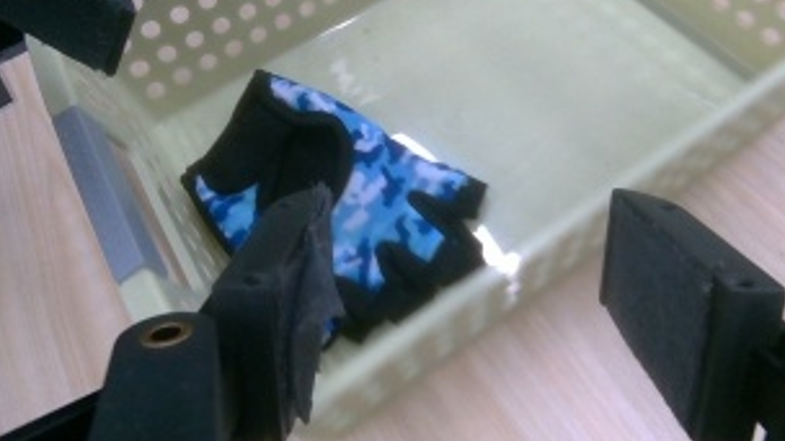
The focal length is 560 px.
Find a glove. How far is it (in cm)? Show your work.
Location: (298, 143)
Edges: (227, 127), (446, 282)
Apparent span = √((446 − 227)² + (282 − 127)²) = 268 px
Real span ≈ 12.2 cm
Depth = focal length × real span ÷ apparent span = 560 × 12.2 ÷ 268 = 25.5 cm
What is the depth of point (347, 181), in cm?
23.8
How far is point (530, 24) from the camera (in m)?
0.308
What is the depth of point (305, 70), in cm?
30.8
